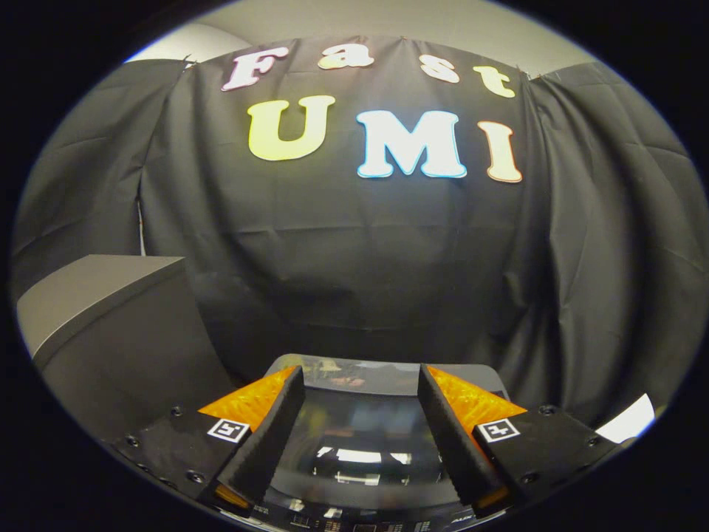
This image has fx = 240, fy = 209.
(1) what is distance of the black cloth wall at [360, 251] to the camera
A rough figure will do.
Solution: 0.61 meters
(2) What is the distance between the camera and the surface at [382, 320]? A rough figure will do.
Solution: 0.64 meters
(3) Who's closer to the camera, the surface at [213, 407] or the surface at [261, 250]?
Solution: The surface at [213, 407]
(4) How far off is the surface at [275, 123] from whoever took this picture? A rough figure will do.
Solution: 0.53 meters
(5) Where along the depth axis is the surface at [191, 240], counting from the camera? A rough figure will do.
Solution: 0.59 meters
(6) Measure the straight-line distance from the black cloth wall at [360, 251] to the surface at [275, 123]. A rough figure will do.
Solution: 0.50 meters
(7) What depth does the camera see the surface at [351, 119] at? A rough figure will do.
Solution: 0.53 meters
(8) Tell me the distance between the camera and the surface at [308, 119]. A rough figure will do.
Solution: 0.53 meters
